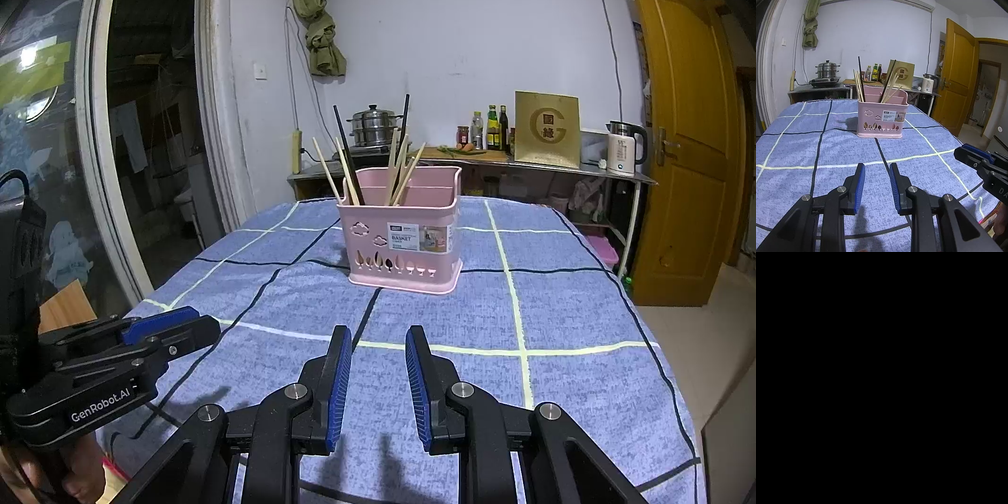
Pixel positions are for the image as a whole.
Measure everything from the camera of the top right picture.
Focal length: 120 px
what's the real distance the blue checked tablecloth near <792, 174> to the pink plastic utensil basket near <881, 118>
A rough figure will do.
Close to 28cm.
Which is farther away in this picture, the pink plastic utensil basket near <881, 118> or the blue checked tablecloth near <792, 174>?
the pink plastic utensil basket
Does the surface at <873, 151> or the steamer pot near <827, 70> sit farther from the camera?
The steamer pot near <827, 70>, I'd say.
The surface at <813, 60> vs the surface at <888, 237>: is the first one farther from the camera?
yes
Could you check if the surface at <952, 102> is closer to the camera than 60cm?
no
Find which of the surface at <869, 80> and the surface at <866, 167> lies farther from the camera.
The farther one is the surface at <869, 80>.
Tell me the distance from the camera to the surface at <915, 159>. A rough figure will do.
29cm or so.
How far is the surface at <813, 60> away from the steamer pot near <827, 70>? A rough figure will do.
About 48cm apart.
